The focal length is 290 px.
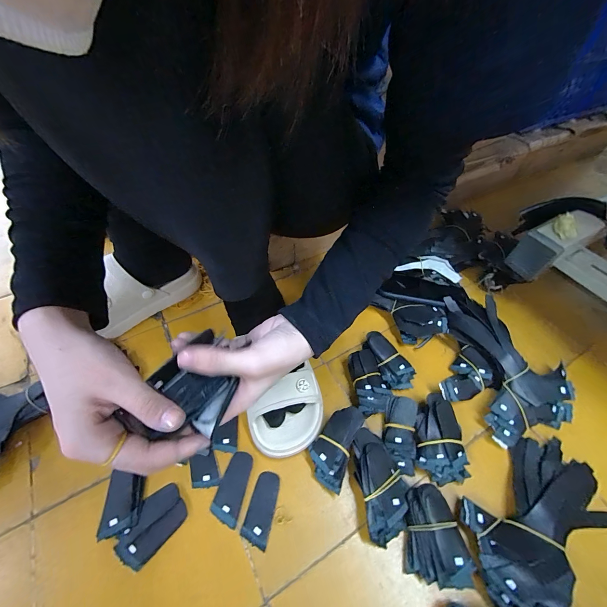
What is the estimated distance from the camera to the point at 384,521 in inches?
12.81

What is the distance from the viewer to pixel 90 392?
0.621 feet

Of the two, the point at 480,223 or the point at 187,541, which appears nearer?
the point at 187,541

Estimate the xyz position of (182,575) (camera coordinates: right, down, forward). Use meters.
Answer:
(-0.130, 0.294, 0.317)

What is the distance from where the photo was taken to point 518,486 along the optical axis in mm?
362

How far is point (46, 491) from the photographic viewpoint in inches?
13.89

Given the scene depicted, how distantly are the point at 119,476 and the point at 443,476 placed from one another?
0.399 meters

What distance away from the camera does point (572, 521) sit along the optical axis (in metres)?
0.341

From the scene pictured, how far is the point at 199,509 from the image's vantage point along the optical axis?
1.142ft

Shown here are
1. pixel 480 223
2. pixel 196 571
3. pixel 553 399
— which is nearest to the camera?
pixel 196 571

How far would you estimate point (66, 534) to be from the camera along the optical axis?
13.11 inches

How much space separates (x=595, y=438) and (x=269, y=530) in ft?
1.496

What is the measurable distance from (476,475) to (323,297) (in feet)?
1.066

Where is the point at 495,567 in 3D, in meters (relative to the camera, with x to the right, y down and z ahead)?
(0.199, 0.274, 0.304)

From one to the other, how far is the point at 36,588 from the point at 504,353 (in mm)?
622

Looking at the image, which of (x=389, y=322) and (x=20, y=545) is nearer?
(x=20, y=545)

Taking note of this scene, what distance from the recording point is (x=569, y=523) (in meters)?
0.339

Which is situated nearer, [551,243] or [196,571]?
[196,571]

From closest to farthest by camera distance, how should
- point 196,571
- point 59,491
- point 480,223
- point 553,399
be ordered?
point 196,571, point 59,491, point 553,399, point 480,223

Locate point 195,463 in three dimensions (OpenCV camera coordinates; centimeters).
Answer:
(-13.9, 20.6, 37.7)

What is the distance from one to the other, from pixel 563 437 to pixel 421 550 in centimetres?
25.7

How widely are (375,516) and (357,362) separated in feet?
0.618

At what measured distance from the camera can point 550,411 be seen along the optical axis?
40.9 centimetres
